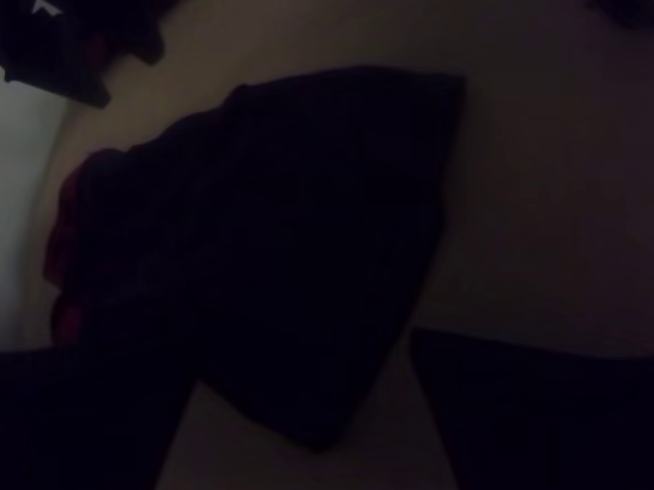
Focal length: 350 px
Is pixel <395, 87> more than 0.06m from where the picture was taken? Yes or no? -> yes
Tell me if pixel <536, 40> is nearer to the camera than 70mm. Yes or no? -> no
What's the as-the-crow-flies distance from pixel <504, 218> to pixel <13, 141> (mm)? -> 834mm
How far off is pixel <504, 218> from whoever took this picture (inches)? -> 5.2in
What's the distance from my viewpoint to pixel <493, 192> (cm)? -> 13.8cm
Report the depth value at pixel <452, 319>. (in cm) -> 13.3cm
